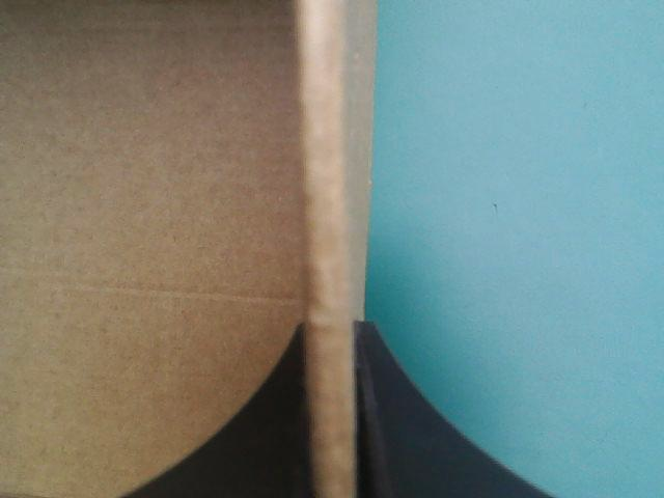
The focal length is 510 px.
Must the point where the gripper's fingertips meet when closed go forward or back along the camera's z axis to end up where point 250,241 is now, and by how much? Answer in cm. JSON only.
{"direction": "forward", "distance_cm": 4.4}

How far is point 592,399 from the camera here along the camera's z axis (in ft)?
0.946

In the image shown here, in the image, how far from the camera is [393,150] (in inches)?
13.72

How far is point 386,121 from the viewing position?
354 mm

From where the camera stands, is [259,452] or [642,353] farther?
[642,353]

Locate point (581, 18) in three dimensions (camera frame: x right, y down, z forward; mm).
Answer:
(167, -138, 344)

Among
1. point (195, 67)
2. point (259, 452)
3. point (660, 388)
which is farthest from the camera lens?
point (660, 388)

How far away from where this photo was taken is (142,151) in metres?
0.165

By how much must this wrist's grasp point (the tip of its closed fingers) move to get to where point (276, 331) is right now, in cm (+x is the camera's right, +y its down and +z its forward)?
(-1.9, 0.3, 4.6)

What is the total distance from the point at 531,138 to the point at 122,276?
0.870ft

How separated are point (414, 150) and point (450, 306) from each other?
106 millimetres

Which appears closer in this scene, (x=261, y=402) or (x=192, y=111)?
(x=261, y=402)

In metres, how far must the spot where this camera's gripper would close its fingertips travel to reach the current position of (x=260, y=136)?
0.076

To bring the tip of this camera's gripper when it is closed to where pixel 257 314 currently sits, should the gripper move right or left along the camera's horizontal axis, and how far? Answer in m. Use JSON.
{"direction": "left", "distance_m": 0.025}

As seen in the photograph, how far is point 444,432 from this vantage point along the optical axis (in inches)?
3.00

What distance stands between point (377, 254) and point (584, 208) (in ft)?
0.423

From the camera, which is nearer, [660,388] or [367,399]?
[367,399]

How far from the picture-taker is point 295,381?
9.1 centimetres

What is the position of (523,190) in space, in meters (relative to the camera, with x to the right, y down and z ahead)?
(0.121, -0.022, 0.324)

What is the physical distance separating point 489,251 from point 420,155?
78mm

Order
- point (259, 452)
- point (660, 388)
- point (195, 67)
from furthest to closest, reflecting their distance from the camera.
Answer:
point (660, 388), point (195, 67), point (259, 452)

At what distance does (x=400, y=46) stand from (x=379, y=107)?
4.9cm

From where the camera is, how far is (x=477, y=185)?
1.085ft

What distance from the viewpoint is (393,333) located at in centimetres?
31.9

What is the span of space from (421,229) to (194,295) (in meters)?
0.194

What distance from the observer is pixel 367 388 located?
8.9cm

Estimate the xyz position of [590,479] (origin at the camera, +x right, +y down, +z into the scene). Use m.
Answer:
(0.141, 0.138, 0.279)
